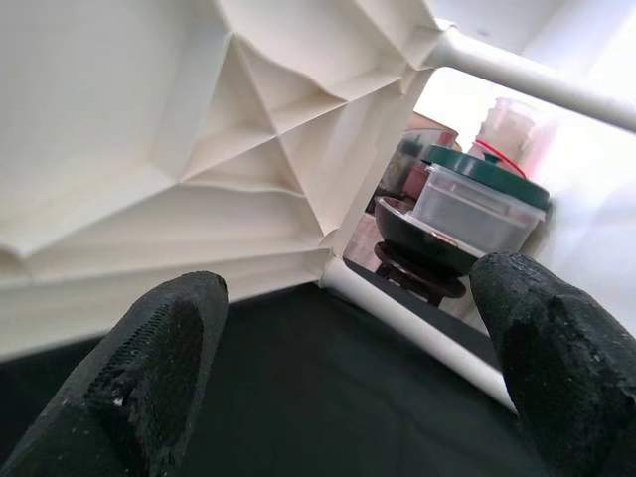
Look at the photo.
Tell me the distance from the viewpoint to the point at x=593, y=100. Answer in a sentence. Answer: From where the picture was taken, the point at x=593, y=100 is about 16.6 inches away.
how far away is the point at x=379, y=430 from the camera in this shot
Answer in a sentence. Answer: The scene depth at the point at x=379, y=430 is 13.6 inches.
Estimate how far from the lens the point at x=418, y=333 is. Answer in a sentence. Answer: The point at x=418, y=333 appears at a camera distance of 20.5 inches.
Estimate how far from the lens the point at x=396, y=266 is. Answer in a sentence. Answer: In this image, the depth of the point at x=396, y=266 is roughly 42.9 inches.
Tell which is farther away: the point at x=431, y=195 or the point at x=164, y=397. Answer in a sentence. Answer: Of the point at x=431, y=195 and the point at x=164, y=397, the camera is farther from the point at x=431, y=195.
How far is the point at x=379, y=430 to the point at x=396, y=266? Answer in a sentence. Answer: The estimated distance from the point at x=396, y=266 to the point at x=379, y=430 is 30.2 inches.
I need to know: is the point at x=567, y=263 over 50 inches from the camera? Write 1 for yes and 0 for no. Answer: 0
